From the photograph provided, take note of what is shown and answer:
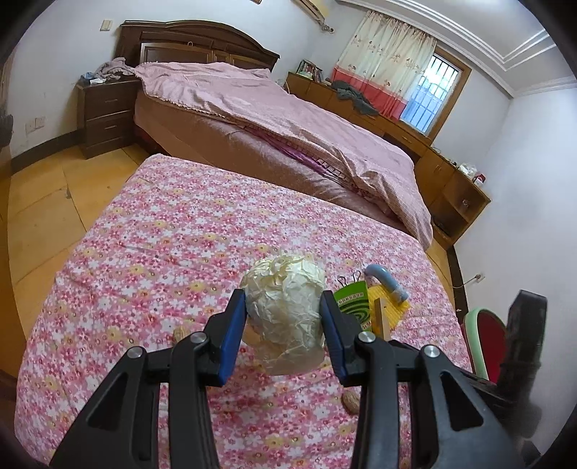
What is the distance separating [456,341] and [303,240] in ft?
1.01

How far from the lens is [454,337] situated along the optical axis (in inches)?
10.15

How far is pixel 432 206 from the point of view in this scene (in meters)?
2.30

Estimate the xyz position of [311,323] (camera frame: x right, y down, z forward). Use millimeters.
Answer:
(12, 40, 99)

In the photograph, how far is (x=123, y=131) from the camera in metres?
1.09

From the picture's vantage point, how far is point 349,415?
0.469 ft

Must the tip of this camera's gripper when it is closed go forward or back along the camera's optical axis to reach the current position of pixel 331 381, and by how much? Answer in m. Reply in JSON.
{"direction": "forward", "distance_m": 0.035}

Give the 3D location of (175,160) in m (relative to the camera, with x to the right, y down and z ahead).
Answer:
(-0.182, -0.130, 0.319)

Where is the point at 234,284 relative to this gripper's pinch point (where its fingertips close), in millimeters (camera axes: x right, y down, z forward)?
(-48, 9, 75)

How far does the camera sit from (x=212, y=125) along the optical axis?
0.86 meters

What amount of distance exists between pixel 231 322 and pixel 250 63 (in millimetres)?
2740

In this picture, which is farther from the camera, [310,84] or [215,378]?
[310,84]

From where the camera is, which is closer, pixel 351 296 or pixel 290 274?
pixel 290 274

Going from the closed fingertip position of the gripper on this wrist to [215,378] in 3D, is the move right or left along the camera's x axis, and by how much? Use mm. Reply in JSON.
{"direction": "left", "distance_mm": 23}

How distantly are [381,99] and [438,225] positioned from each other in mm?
1933

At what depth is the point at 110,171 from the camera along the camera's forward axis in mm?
977

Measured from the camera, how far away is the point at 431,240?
708 mm

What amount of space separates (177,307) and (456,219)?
2.86 metres

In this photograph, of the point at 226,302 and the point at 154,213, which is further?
the point at 154,213

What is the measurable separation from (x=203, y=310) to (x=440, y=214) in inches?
112.70

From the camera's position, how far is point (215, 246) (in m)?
0.23

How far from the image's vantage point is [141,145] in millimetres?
1205

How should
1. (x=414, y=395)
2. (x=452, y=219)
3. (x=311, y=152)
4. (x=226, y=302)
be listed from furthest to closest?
(x=452, y=219) > (x=311, y=152) > (x=226, y=302) > (x=414, y=395)

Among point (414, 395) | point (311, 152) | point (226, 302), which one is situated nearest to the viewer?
point (414, 395)

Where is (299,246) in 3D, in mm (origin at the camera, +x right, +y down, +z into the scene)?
(18, 10, 281)

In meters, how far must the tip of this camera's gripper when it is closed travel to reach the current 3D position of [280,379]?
0.08

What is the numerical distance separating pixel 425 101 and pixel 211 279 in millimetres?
3762
